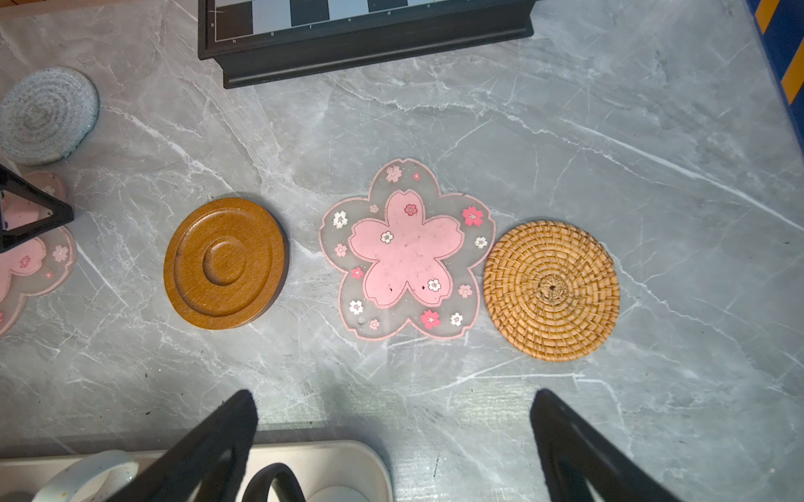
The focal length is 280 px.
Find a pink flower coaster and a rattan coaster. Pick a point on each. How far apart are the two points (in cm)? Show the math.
Pink flower coaster: at (406, 241), depth ~ 25.0 cm
Rattan coaster: at (551, 286), depth ~ 23.2 cm
Difference across the image ~ 12.4 cm
Depth difference = 25.0 - 23.2 = 1.8 cm
Straight-line distance = sqrt(difference across the image**2 + depth difference**2) = sqrt(12.4**2 + 1.8**2) = 12.5 cm
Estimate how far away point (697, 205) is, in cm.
24.0
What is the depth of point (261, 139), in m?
0.279
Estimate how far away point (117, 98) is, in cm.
29.9
